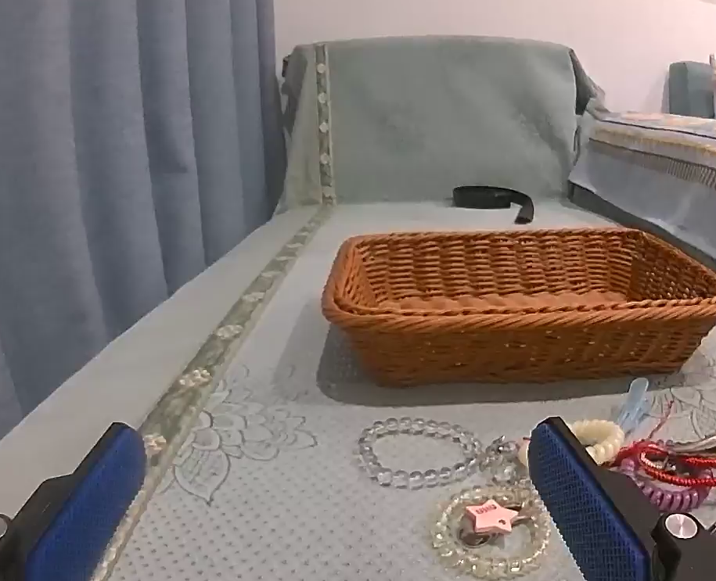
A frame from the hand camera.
(1) please estimate depth for the point at (170,241)
(Unit: millimetres)
Solution: Roughly 742 mm
(2) Would you say the black strap near (495,199) sits under 2000 mm away from the camera? True or false?
Solution: True
(3) Let me know the depth of the point at (174,181). (Unit: millimetres)
Solution: Roughly 732 mm
(4) Camera-to-pink star charm near (491,517) range? (Unit: millimetres)
Solution: Roughly 183 mm
